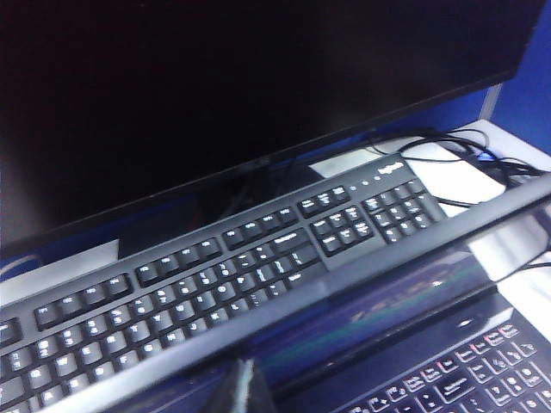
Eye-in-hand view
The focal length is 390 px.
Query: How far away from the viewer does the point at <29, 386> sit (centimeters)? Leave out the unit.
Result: 29.7
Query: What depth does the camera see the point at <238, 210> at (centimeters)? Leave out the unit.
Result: 39.6
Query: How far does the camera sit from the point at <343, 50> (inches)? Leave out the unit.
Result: 11.4
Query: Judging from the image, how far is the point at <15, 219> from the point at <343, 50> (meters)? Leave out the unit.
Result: 0.254
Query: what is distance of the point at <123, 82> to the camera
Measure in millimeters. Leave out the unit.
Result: 230
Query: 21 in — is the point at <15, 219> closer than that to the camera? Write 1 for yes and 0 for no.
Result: 1
